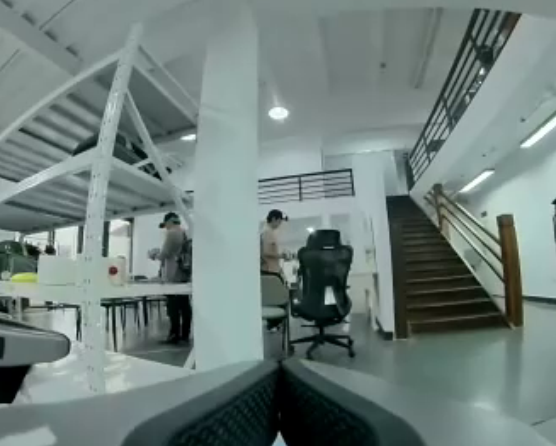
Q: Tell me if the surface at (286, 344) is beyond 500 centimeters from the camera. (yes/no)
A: No.
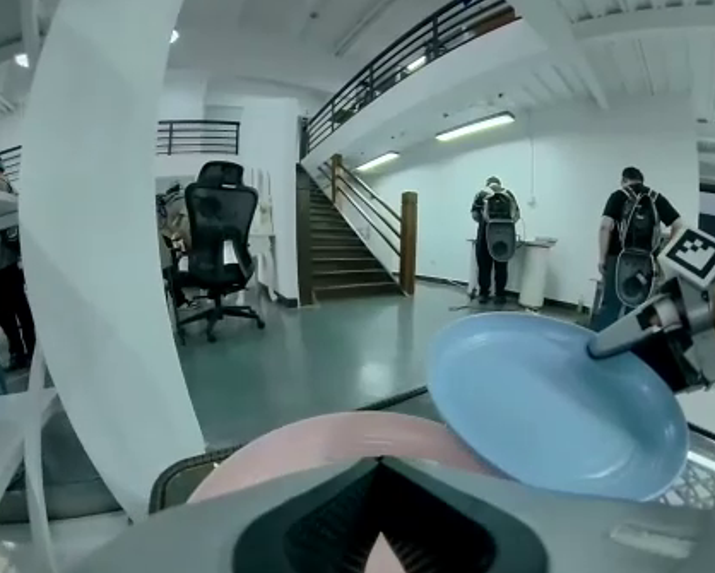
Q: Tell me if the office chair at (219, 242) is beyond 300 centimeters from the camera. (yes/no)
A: No.
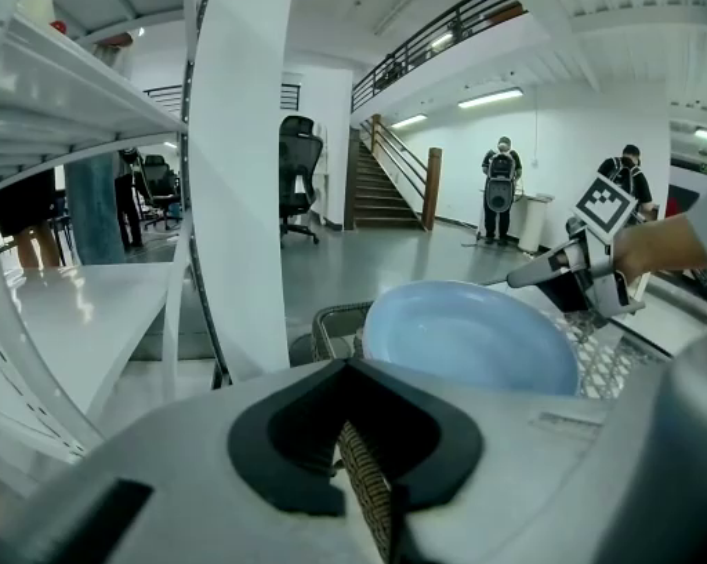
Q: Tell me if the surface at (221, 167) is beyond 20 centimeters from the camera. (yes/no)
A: Yes.
